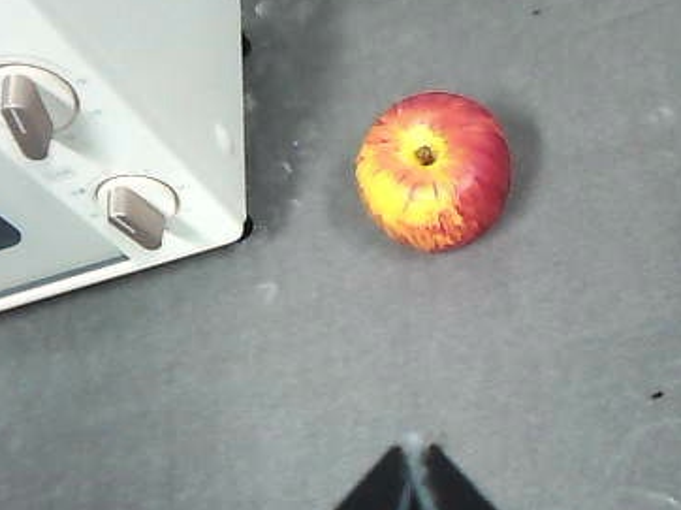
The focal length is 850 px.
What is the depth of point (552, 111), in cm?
45.9
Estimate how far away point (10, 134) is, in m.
0.333
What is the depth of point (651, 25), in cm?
46.6
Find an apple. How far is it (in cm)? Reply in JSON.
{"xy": [433, 159], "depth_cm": 39.3}
